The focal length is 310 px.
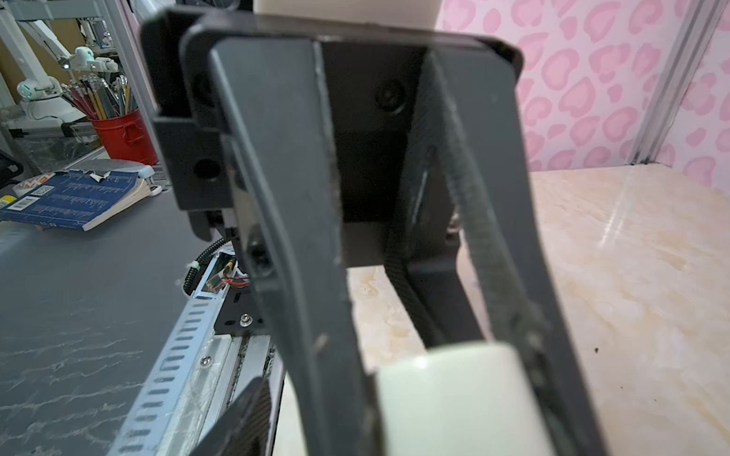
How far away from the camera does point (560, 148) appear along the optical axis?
696 mm

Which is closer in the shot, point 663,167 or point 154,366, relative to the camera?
point 154,366

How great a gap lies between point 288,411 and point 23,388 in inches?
10.07

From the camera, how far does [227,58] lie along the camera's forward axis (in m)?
0.055

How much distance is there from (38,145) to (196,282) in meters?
1.156

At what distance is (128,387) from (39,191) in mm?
482

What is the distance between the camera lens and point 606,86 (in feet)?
2.065

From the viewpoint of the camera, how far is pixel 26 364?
32.0 centimetres

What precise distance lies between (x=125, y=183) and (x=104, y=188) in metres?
0.032

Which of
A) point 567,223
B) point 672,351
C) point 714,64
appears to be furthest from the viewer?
point 714,64

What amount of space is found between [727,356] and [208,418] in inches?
18.93

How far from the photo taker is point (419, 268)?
92 millimetres

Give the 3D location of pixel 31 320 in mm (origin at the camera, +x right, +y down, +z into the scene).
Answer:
(-385, 99, 365)

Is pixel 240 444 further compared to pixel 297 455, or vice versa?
pixel 297 455

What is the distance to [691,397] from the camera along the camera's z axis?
0.274 metres

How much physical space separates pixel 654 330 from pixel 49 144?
1.584m

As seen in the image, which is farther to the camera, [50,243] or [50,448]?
[50,243]

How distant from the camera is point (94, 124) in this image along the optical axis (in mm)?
654

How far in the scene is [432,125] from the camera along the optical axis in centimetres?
6.7

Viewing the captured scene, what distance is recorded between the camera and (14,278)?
1.391 ft

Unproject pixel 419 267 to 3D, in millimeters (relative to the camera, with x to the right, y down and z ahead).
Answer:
(16, 11, 92)

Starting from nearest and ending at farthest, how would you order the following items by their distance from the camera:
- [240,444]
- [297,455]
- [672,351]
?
1. [240,444]
2. [297,455]
3. [672,351]

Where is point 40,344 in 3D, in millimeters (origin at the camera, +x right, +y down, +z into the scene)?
(-346, 116, 338)
